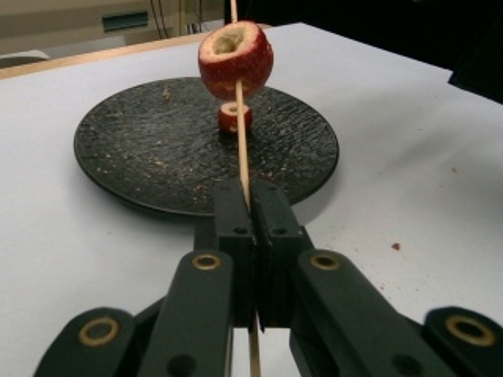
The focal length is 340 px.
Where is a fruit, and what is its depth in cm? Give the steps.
Pixel: (234, 58)
Endpoints: (201, 79), (269, 45)
Apparent span = √((269 − 201)² + (79 − 45)²) = 76 px
True span ≈ 3.8 cm
Depth = focal length × true span / apparent span = 340 × 3.8 / 76 = 17.0 cm
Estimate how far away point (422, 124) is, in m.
0.345
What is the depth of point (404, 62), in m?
0.482
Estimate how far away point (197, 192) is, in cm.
23.3
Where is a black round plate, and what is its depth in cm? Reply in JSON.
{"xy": [156, 154], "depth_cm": 27.0}
